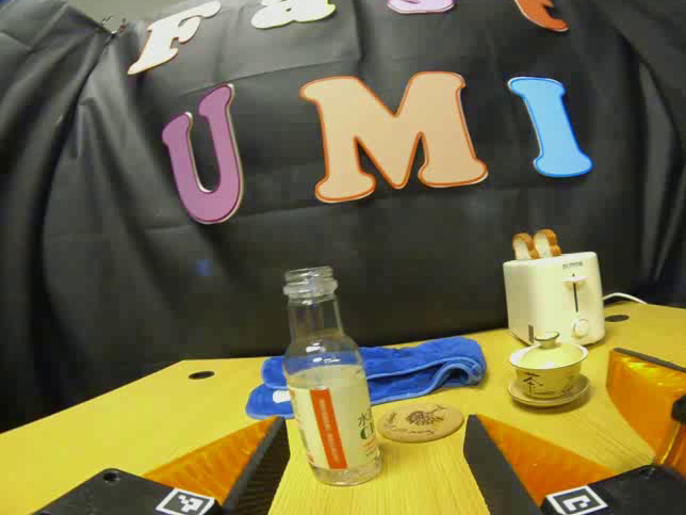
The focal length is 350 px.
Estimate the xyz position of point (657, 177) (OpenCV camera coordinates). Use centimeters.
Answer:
(81.6, -25.9, 58.4)

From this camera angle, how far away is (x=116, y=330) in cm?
70.1

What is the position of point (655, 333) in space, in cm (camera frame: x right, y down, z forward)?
(56.6, 15.0, 40.9)

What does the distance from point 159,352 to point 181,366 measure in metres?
0.076

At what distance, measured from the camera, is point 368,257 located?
675 millimetres

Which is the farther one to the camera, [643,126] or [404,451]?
[643,126]

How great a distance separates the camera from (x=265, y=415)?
38.8 cm

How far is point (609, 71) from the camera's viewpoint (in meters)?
0.618

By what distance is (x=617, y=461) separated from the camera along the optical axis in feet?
0.512

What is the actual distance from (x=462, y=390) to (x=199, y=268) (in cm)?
58.6

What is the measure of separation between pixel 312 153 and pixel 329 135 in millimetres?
53

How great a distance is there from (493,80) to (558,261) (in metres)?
0.522

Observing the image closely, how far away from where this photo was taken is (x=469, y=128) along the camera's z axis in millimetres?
652

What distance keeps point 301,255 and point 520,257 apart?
42.5cm

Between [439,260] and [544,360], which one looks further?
[439,260]

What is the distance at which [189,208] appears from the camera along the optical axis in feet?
2.254

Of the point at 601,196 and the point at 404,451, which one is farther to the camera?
the point at 601,196

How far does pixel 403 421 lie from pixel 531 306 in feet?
1.046

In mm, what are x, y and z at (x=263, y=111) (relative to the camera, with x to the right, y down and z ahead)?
(-181, -366, 677)

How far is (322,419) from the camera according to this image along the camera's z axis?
0.220 meters

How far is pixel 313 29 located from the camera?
26.68 inches
